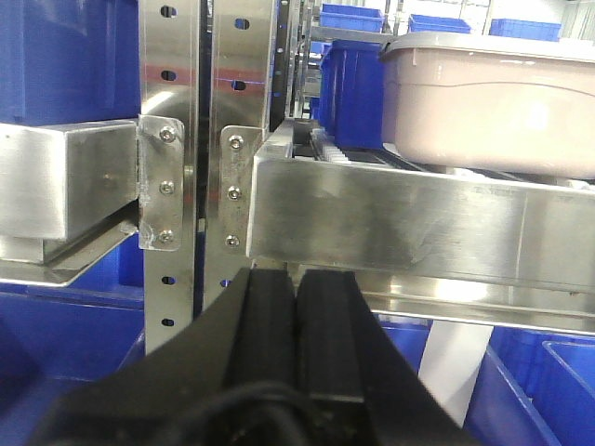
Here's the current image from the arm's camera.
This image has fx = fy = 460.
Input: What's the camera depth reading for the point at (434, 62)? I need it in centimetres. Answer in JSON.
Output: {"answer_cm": 52.1}
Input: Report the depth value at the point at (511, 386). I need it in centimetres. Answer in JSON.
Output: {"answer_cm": 82.9}
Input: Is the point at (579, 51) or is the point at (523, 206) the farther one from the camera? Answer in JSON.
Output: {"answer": "point at (579, 51)"}
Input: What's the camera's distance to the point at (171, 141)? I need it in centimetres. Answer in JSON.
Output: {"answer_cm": 40.3}
